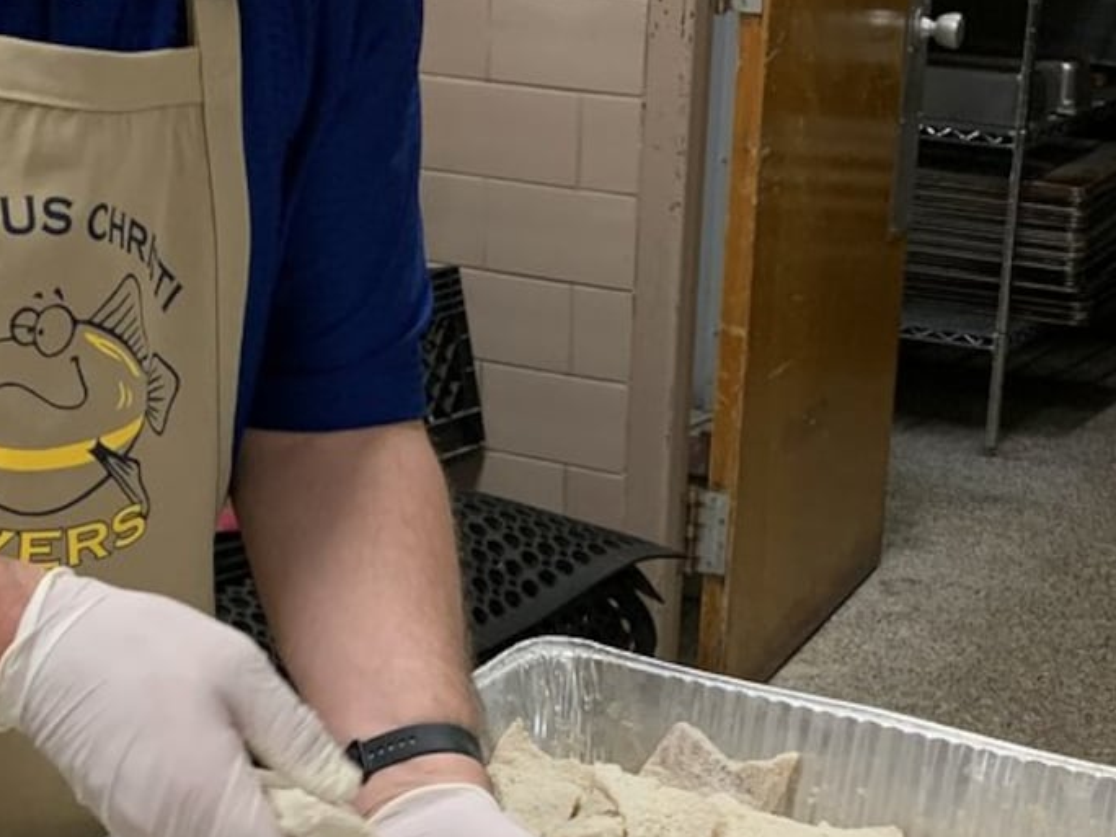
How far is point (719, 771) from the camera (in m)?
1.82
